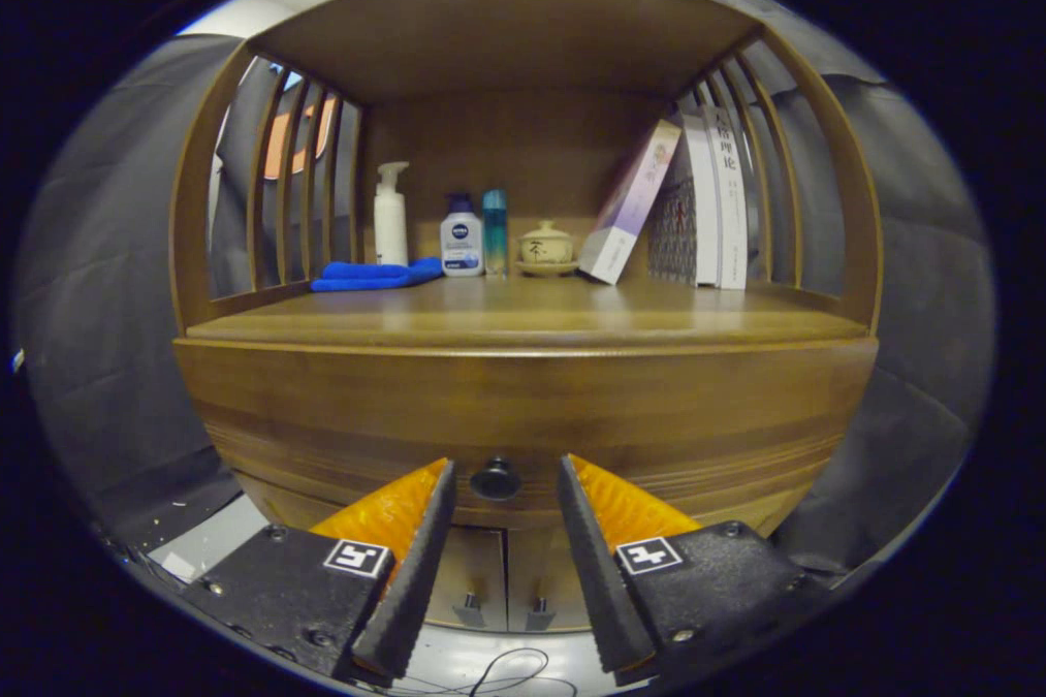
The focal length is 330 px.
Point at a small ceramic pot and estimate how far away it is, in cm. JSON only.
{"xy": [546, 244], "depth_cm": 49.3}
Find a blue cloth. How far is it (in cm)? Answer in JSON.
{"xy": [349, 277], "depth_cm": 42.1}
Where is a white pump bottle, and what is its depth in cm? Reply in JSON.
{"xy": [390, 204], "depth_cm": 48.0}
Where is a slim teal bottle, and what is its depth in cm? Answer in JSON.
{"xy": [496, 199], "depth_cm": 50.8}
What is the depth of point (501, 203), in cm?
51.1
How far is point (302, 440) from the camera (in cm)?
15.4
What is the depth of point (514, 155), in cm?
51.4
